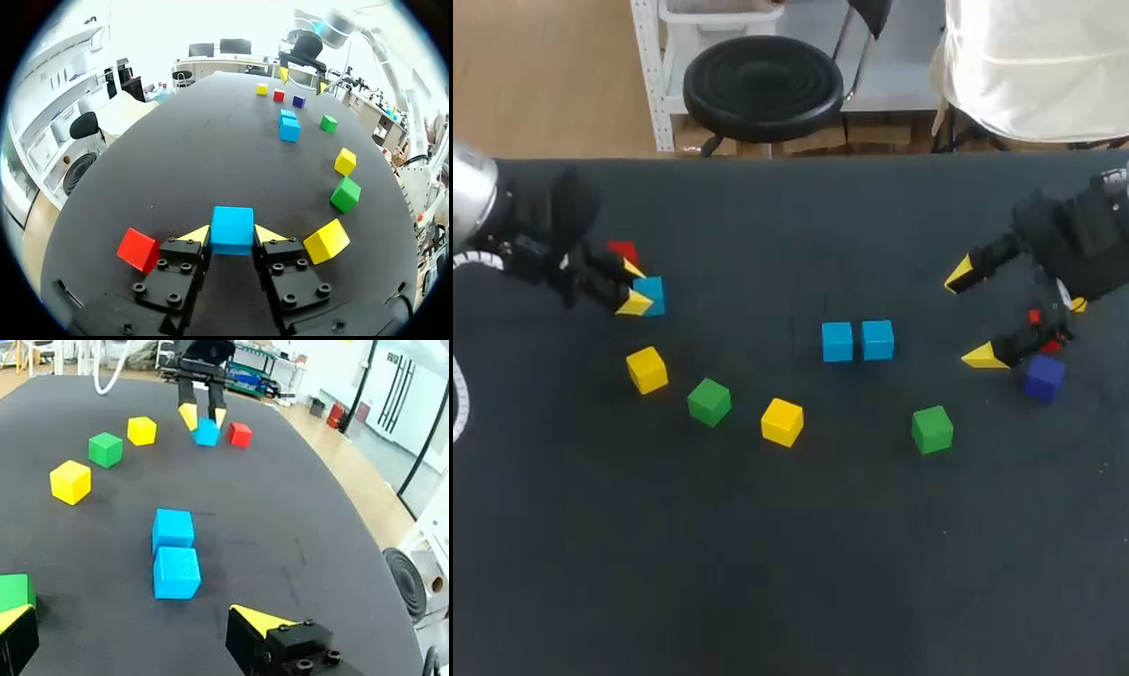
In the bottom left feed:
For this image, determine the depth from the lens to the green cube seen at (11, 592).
12 cm.
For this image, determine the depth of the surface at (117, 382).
55 cm.
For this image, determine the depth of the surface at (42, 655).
12 cm.
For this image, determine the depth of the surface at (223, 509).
30 cm.
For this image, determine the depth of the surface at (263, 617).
10 cm.
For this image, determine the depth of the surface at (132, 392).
51 cm.
